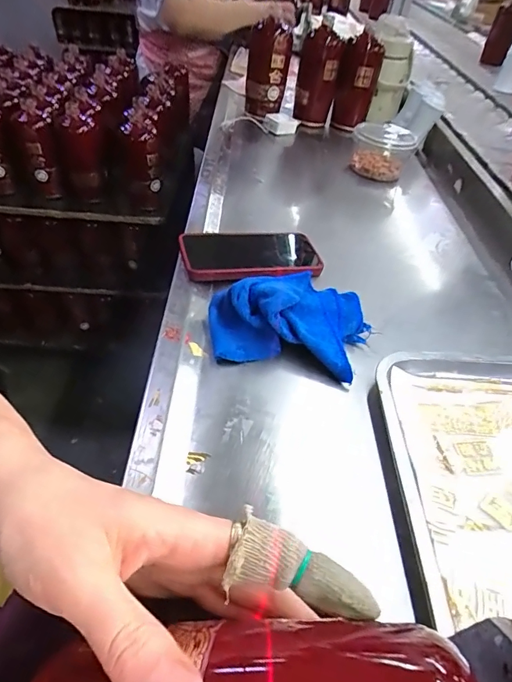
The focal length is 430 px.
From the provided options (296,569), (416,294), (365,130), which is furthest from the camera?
(416,294)

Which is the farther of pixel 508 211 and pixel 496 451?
pixel 508 211

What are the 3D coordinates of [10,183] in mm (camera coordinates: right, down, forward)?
(-547, -349, 977)

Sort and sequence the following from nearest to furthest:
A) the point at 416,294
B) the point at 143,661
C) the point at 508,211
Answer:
the point at 143,661
the point at 508,211
the point at 416,294

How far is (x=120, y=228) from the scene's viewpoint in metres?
1.027

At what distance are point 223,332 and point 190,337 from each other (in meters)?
0.033

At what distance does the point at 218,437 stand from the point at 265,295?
140mm

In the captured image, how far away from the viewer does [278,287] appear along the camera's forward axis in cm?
41.3

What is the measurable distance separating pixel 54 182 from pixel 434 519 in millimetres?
991

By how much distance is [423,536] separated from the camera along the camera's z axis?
0.300m

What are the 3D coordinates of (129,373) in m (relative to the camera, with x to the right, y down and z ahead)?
(-0.358, 0.093, 1.226)

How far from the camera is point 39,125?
0.884 m

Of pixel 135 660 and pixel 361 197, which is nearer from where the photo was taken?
pixel 135 660

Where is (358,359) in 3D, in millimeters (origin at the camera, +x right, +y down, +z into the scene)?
(103, 19, 433)

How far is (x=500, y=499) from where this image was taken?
329 mm

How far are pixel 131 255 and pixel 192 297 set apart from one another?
65.1 centimetres

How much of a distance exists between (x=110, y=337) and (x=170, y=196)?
430 millimetres

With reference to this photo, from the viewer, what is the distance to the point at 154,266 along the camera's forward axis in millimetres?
1068

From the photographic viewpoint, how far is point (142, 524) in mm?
174

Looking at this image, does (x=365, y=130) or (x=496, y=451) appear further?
(x=365, y=130)

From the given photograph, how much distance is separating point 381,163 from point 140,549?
799 mm

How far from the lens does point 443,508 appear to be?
0.322 m

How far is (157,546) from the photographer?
17.4 centimetres
